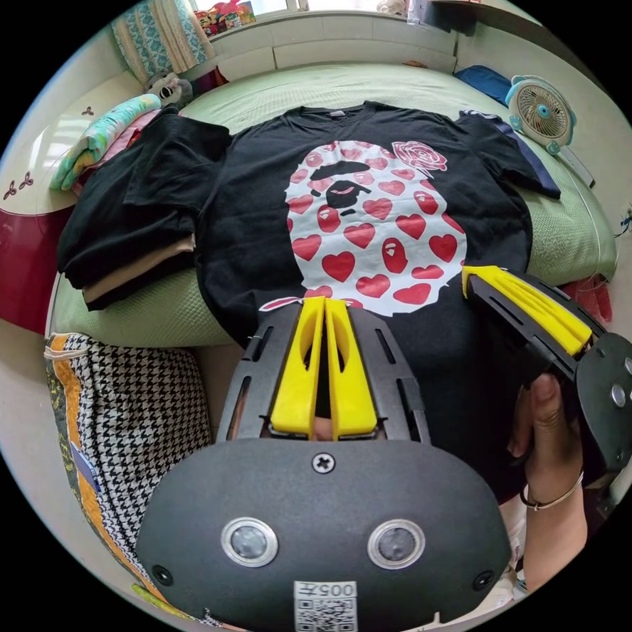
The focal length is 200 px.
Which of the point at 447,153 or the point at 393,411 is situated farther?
the point at 447,153

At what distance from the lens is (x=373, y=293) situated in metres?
0.22

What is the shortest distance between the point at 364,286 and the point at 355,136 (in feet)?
1.05

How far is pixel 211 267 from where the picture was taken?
0.26 meters

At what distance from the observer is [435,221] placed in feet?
0.73

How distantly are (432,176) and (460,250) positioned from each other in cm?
14.2

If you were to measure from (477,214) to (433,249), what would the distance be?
11.2cm

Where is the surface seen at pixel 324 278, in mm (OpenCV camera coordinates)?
(10, -45, 237)

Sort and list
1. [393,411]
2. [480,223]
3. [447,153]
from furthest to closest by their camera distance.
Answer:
[447,153]
[480,223]
[393,411]

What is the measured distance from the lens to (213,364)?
0.69 metres

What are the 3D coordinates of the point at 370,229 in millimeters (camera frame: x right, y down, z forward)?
(69, -110, 235)

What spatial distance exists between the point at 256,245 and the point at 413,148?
1.112ft

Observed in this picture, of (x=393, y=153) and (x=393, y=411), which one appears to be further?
(x=393, y=153)

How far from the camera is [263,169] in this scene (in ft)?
0.95

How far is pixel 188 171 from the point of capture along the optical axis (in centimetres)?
24.0

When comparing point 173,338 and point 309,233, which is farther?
point 173,338

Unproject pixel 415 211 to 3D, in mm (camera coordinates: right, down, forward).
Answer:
(134, -141, 227)

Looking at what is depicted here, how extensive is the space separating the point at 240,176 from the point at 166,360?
53.3cm

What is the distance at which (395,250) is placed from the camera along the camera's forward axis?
0.745ft

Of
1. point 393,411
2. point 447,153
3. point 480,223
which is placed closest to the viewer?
point 393,411

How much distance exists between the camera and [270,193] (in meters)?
0.27

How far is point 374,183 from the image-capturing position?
0.25 meters

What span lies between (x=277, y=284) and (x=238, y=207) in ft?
0.50
